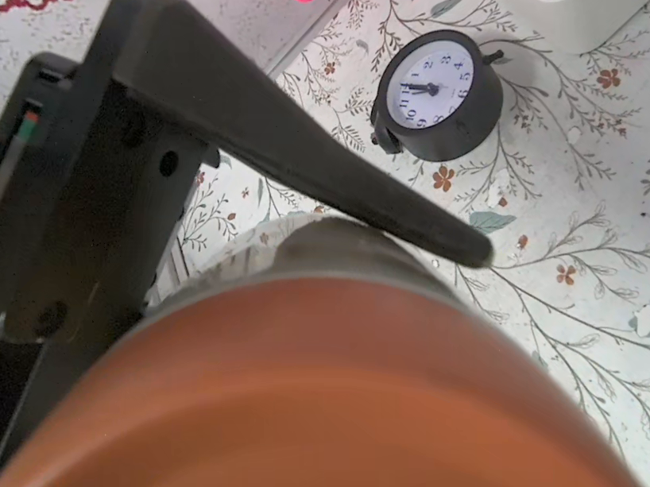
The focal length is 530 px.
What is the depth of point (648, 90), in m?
0.338
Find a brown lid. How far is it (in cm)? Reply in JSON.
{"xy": [316, 473], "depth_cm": 5.8}
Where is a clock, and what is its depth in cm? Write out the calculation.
Location: (438, 106)
Opposite edges: (380, 83), (501, 108)
Size in pixels = √((501 − 380)² + (108 − 83)²) = 124 px
True size ≈ 9.3 cm
Distance from the camera = focal length × true size / size in pixels = 530 × 9.3 / 124 = 39.8 cm
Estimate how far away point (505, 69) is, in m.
0.409
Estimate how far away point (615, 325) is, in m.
0.300
